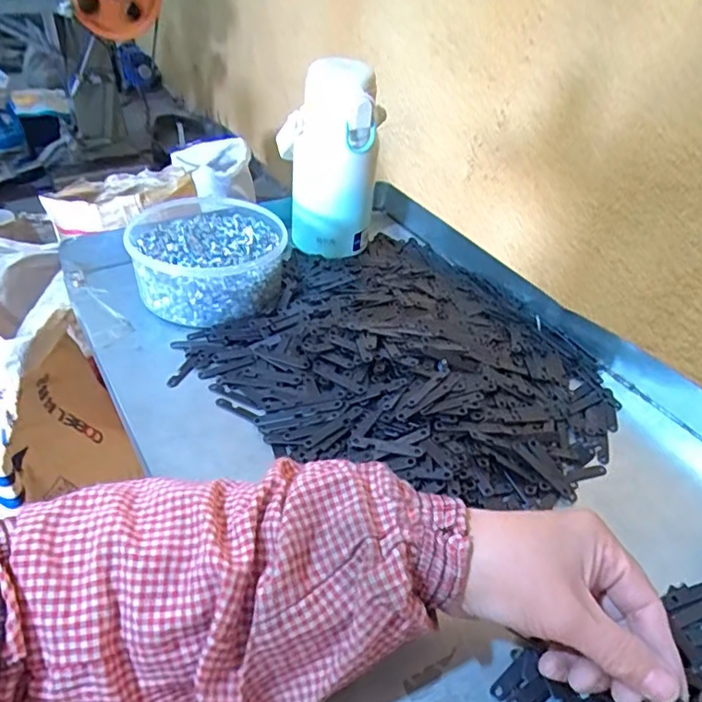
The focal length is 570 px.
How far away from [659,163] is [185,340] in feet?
3.575

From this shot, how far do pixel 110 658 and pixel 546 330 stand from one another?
457 millimetres

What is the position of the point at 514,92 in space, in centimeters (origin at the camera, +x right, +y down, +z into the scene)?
(40.4, -63.7, 141.3)

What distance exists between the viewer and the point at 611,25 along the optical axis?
3.877 feet

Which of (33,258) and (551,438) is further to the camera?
(33,258)

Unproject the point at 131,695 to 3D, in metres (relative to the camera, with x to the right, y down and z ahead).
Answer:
(-0.102, 0.160, 0.266)

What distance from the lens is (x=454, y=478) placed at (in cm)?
39.9

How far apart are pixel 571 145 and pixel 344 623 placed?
133.6 cm

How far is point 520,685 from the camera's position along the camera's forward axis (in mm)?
309

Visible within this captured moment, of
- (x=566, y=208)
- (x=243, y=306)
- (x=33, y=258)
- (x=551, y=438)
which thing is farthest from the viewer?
(x=566, y=208)

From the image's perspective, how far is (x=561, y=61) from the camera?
132.1cm

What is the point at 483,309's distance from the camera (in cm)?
58.3

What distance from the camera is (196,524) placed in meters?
0.279

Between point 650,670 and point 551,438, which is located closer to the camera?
point 650,670

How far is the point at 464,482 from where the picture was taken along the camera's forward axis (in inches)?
15.83

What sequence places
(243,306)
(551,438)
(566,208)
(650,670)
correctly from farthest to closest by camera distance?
(566,208) → (243,306) → (551,438) → (650,670)

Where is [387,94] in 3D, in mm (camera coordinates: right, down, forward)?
(135, -948, 2119)

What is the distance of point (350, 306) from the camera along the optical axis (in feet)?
1.781

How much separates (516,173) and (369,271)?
103.7 centimetres

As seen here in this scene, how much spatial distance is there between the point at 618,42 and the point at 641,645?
125.4 cm

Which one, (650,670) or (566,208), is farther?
(566,208)

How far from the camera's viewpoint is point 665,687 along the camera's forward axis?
25.6 cm

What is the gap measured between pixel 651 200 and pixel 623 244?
111mm
